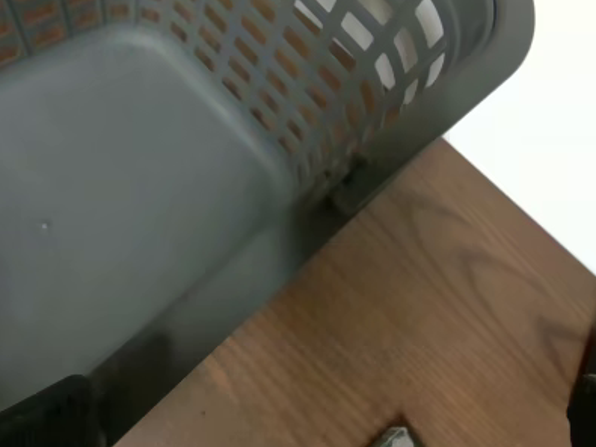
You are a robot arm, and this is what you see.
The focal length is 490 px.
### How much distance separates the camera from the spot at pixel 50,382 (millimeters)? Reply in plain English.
Approximately 332mm.

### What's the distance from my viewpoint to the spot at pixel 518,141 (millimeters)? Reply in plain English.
It's roughly 487mm from the lens.

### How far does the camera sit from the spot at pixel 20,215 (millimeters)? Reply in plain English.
354mm, roughly.

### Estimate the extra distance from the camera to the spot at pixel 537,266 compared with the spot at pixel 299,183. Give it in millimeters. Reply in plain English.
The spot at pixel 537,266 is farther by 101mm.

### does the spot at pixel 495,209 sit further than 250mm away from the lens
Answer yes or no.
yes

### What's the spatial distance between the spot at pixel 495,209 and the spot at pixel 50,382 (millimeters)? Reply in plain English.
Roughly 449mm.

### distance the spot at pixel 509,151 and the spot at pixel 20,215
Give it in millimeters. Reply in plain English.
Just about 448mm.

